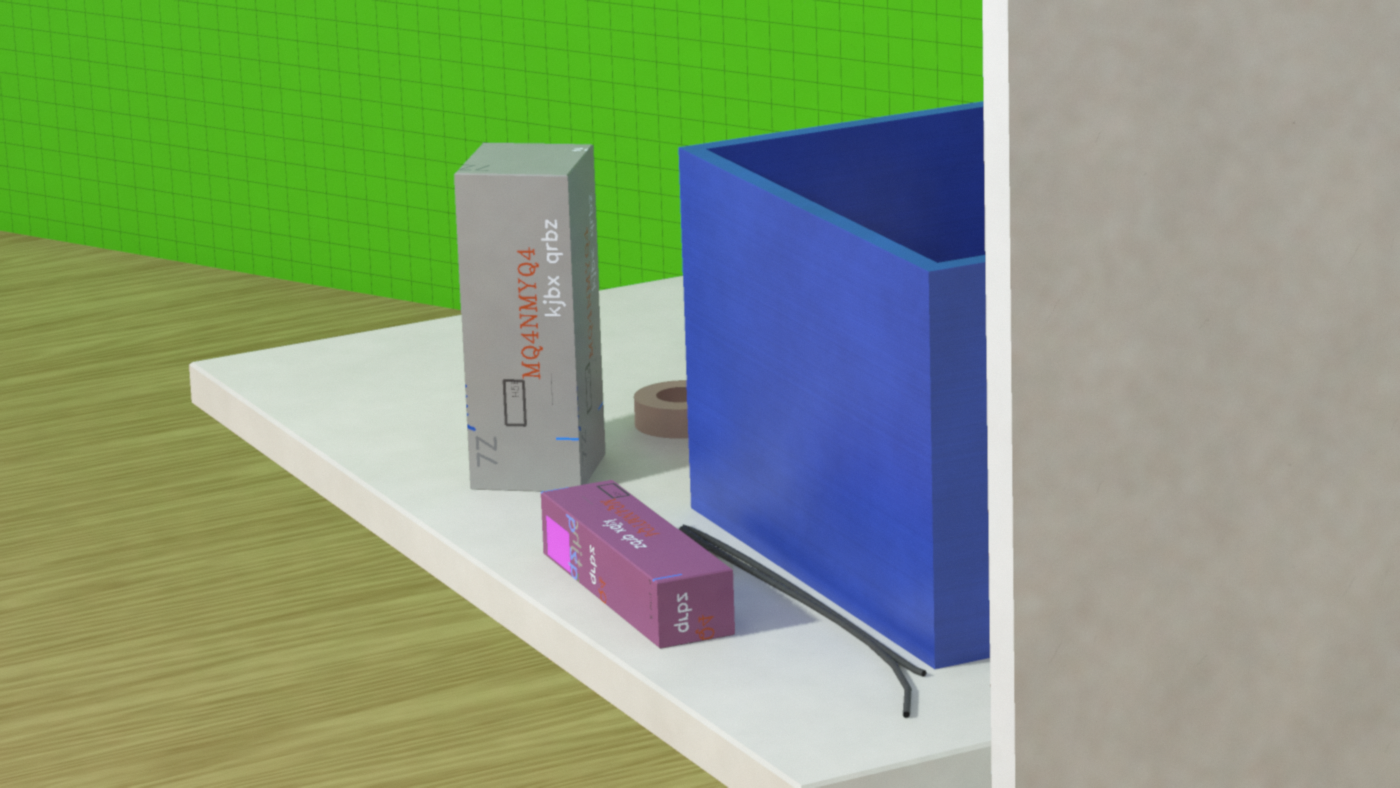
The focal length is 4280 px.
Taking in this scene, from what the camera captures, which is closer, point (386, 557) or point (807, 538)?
point (807, 538)

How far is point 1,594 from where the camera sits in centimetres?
465.7

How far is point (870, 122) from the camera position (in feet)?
8.203

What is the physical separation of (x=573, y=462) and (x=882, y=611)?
0.305 metres

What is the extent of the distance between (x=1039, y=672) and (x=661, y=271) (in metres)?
3.547

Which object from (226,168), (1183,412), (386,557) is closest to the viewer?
(1183,412)

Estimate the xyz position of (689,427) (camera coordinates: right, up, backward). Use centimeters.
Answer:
(-0.6, -2.0, -250.9)

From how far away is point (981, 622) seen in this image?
2.273m

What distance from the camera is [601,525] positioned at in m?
2.387

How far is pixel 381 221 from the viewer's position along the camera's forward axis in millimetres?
5670

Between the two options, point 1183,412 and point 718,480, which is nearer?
point 1183,412

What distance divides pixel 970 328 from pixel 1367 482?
322 millimetres

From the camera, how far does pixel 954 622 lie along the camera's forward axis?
226.5 cm

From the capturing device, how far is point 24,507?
16.178 ft

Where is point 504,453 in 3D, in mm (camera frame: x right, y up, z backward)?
(-117, -36, -2559)

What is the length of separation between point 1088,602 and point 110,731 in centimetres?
250.4

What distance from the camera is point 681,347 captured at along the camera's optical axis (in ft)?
9.294

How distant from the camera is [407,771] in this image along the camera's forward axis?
414.8cm

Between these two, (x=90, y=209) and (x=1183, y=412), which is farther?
(x=90, y=209)

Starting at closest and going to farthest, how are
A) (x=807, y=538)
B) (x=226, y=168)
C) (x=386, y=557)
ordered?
1. (x=807, y=538)
2. (x=386, y=557)
3. (x=226, y=168)

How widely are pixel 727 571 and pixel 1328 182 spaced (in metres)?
0.526

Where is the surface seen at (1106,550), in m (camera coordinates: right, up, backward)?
(0.180, -0.069, -1.895)

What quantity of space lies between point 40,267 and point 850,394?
3.725m
